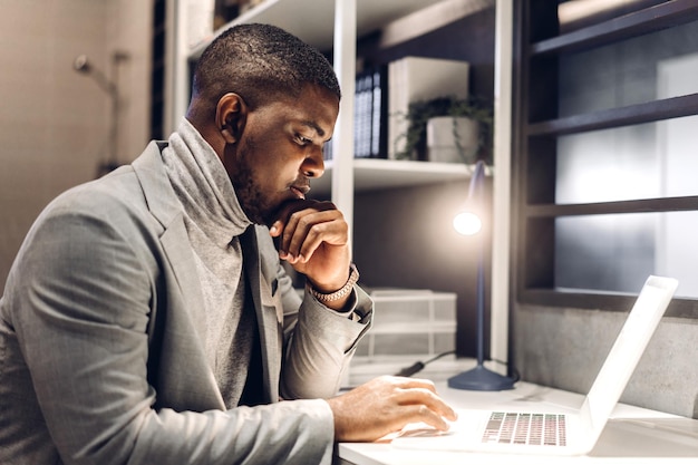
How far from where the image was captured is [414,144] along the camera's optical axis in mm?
1830

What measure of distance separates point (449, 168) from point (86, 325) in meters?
1.04

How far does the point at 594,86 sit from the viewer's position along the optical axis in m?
2.71

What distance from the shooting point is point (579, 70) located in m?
2.76

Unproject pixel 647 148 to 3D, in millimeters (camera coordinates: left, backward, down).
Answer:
(-1260, -3254, -353)

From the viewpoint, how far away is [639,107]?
5.02ft

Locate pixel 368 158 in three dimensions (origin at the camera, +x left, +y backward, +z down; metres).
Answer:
(-0.05, -1.82, -0.17)

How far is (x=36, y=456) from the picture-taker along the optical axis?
1.05 metres

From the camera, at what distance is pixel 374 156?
72.7 inches

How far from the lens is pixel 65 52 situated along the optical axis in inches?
120

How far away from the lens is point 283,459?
3.40 ft

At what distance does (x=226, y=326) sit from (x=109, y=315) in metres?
0.34

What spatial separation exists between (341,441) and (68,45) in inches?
97.7

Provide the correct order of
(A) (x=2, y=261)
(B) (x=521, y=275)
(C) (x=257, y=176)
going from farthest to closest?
1. (A) (x=2, y=261)
2. (B) (x=521, y=275)
3. (C) (x=257, y=176)

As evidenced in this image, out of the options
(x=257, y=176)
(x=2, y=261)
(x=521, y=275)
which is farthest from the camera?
(x=2, y=261)

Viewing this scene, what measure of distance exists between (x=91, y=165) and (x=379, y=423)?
7.62ft

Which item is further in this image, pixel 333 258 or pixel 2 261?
pixel 2 261

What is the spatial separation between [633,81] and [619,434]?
2.00 meters

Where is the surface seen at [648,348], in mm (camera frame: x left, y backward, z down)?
(-582, -1496, 225)

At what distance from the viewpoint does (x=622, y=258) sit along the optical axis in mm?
3260

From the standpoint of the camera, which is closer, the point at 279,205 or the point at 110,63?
the point at 279,205

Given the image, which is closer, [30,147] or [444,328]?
[444,328]

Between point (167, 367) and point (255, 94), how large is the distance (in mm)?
442
